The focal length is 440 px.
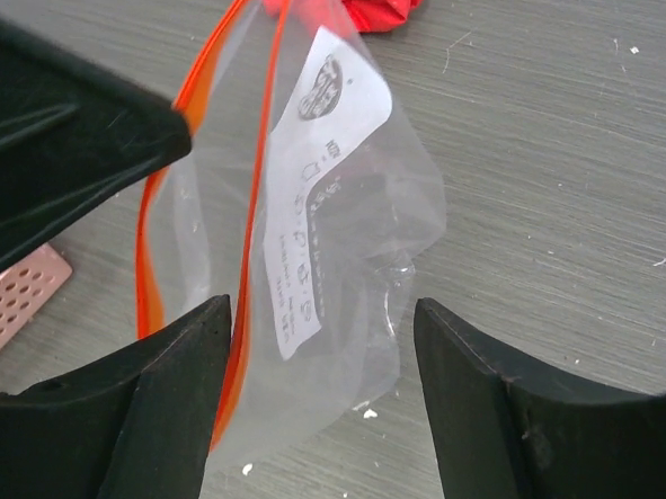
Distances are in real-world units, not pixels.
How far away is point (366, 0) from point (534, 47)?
171 mm

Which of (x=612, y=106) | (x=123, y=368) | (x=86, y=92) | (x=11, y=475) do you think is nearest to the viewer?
(x=11, y=475)

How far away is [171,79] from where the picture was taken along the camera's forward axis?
1.493 feet

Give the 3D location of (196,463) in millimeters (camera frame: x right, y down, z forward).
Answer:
(-35, 54, 111)

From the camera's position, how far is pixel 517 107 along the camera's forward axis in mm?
419

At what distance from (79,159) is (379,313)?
29.3 centimetres

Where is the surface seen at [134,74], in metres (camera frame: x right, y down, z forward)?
(-0.208, -0.183, 0.460)

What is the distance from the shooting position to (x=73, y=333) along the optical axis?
1.271 ft

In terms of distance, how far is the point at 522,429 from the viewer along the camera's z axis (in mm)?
68

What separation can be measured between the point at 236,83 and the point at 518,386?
0.438 meters

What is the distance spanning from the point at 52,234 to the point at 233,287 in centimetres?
28.2

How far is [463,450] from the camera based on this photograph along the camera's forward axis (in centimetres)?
9.8

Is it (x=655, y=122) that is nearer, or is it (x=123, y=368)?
(x=123, y=368)

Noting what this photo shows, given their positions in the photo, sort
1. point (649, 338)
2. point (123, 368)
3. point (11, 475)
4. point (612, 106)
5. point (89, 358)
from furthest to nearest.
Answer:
point (612, 106) → point (89, 358) → point (649, 338) → point (123, 368) → point (11, 475)

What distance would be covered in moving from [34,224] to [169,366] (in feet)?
0.169

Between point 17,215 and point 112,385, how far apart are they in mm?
58

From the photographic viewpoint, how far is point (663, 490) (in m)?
0.045

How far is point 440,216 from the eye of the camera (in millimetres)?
394

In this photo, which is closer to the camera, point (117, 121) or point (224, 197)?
point (117, 121)

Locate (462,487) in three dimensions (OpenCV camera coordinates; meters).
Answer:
(0.029, 0.053, 0.098)

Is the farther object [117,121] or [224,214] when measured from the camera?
[224,214]

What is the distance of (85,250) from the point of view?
40.8cm

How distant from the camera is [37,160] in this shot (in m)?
0.105
